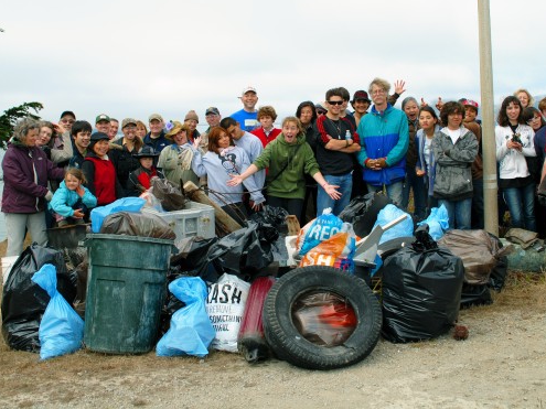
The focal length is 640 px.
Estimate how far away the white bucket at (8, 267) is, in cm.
671.9
